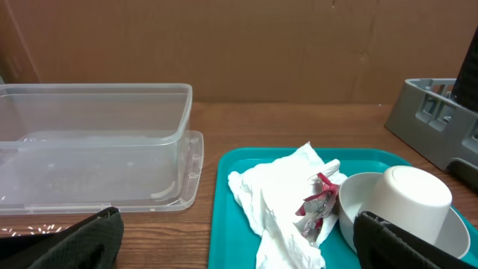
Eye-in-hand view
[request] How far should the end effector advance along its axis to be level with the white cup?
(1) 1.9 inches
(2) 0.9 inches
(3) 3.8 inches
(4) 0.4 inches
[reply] (3) 3.8 inches
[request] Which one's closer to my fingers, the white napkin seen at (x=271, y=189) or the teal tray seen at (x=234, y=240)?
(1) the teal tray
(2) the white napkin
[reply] (1) the teal tray
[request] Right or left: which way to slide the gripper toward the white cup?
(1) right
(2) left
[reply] (1) right
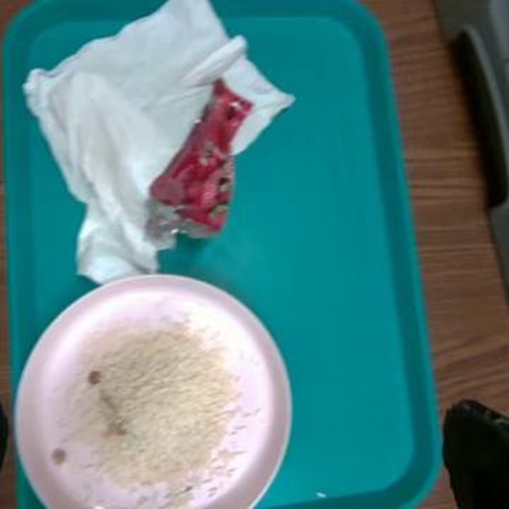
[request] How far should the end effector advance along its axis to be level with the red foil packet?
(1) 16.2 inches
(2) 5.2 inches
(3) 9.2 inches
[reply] (3) 9.2 inches
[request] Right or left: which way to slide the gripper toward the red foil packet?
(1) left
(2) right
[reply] (1) left
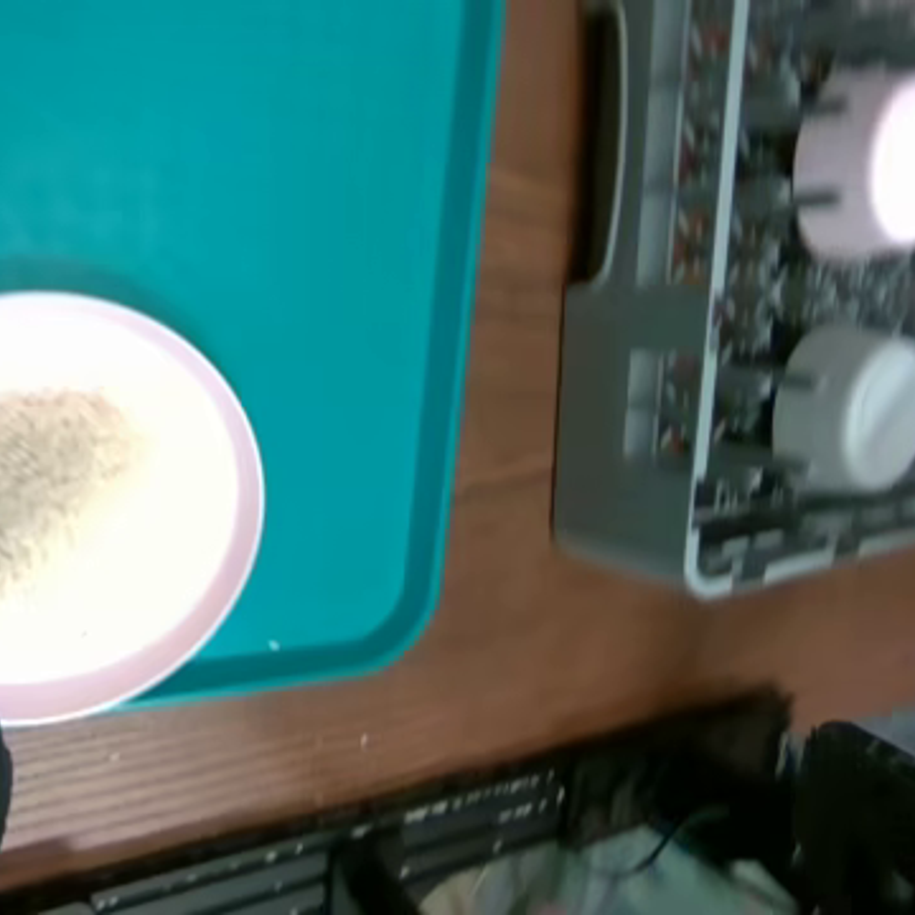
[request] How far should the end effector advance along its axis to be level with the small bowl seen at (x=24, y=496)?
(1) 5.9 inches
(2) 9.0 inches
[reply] (2) 9.0 inches
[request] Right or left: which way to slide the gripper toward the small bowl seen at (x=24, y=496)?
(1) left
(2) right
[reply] (1) left
